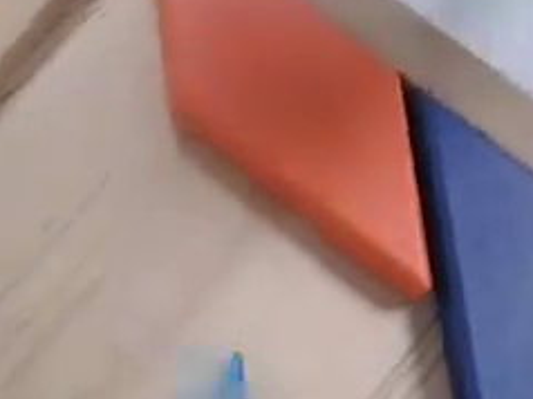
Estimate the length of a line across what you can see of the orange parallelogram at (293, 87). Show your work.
Physical size ≈ 2.7 cm
Opposite edges: (231, 167), (339, 30)
Size in the image = √((339 - 231)² + (167 - 30)²) = 174 px
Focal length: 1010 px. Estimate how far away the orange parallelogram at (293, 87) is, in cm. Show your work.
Depth = focal length · physical size / size in the image = 1010 · 2.7 / 174 = 15.7 cm
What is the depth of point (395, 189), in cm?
15.2
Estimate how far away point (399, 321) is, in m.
0.157
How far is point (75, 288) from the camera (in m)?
0.158
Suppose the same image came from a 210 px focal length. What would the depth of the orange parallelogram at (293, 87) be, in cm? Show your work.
Depth = focal length · physical size / size in the image = 210 · 2.7 / 174 = 3.3 cm
